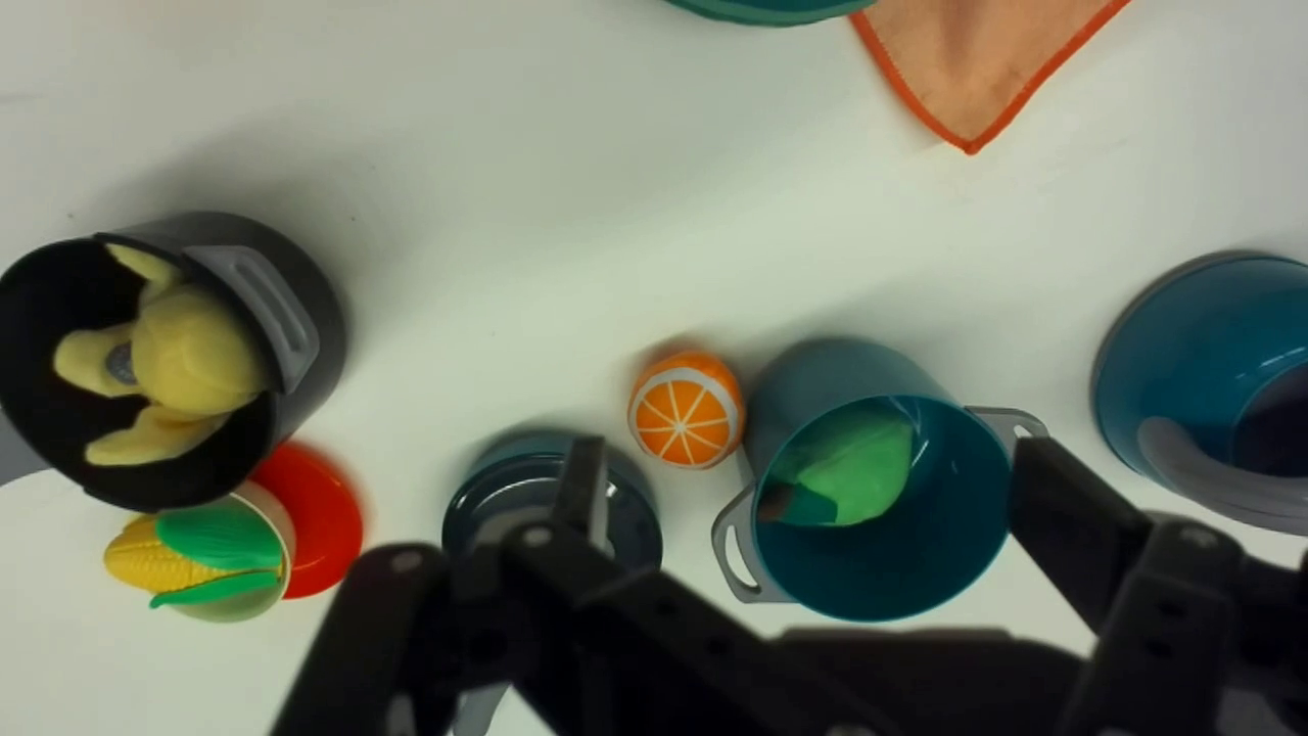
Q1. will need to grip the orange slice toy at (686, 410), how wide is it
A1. Roughly 5.4 cm.

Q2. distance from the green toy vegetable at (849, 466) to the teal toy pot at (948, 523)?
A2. Around 7.2 cm.

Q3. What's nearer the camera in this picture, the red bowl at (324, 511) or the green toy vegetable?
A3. The green toy vegetable, I think.

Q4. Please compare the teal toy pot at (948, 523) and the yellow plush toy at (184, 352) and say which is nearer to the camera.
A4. the yellow plush toy

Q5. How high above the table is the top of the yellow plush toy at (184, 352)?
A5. Its top is 10.2 cm up.

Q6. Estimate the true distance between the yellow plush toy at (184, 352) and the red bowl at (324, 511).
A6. About 14.8 cm.

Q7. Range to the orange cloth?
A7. Estimated at 32.9 cm.

